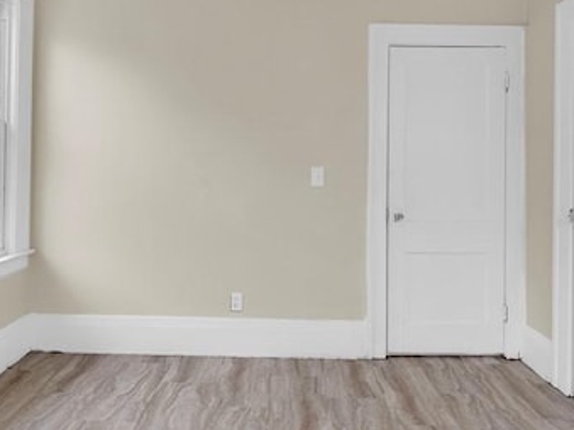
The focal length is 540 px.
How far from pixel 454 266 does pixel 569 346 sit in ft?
2.48

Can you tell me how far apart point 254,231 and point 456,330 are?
1.39 meters

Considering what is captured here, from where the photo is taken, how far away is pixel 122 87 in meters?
3.26

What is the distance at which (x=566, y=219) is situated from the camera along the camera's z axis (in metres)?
2.81

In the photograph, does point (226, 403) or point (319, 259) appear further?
point (319, 259)

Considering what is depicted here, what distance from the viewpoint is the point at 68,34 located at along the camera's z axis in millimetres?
3228

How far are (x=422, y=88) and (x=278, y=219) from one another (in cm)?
120

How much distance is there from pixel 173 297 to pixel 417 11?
7.60 feet

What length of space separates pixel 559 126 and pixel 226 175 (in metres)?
1.91

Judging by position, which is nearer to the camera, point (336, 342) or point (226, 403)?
point (226, 403)

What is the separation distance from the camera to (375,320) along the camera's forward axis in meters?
3.37

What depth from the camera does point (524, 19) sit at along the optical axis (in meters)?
3.22

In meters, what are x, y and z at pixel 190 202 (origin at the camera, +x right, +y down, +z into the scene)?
(-0.59, -0.09, 3.34)

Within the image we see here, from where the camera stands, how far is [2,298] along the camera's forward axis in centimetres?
310

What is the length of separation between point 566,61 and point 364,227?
1.45 metres

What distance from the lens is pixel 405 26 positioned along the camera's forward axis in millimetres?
3206

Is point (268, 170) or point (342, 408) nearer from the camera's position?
point (342, 408)

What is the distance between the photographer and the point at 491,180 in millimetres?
3312

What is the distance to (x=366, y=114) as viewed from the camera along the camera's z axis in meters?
3.26

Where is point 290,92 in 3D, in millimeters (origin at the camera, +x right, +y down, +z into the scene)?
(23, -763, 3267)

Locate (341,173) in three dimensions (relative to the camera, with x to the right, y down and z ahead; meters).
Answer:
(0.34, -0.26, 3.31)
